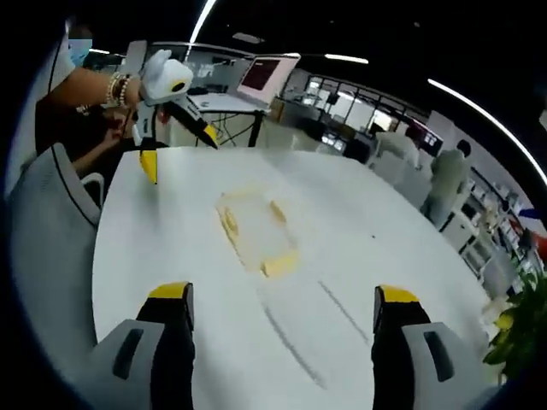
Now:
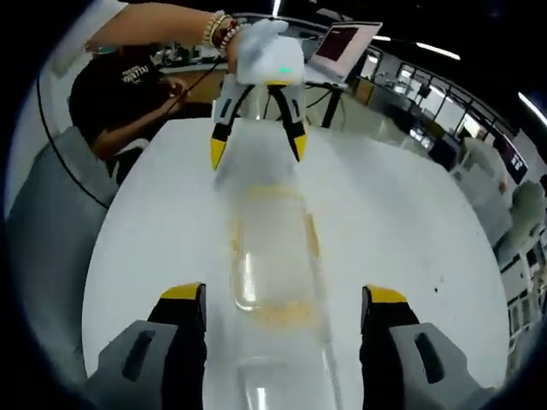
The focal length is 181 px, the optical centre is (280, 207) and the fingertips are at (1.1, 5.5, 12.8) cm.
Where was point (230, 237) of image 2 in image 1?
[221, 220]
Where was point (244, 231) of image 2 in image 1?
[234, 214]
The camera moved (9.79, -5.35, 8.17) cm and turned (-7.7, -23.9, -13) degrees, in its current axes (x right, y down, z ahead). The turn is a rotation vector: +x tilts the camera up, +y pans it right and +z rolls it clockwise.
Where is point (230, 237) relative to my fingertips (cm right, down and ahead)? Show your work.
Same point in image 1: (221, 220)
Lens distortion: small
Corrected for the turn = (221, 220) rotated by (7.7, 23.9, 13) degrees = (299, 191)
Parallax in x = 299 − 230 = 69 px
Pixels from centre = 299 − 280 = 19 px
Depth = (focal length × move right − pixels from centre × move ahead) ÷ parallax = (181 × 9.79 − 19 × 8.17) ÷ 69 = (1771.99 − 155.23) ÷ 69 = 1616.76 ÷ 69 = 23.4 cm
Right of the camera ≈ -6.7 cm
Down from the camera ≈ 4.0 cm
From the fingertips = (right, down, depth) − fingertips = (-6.7, 4.0, 23.4) − (1.1, 5.5, 12.8) = (-7.8, -1.5, 10.6) cm
Between the fingers? no
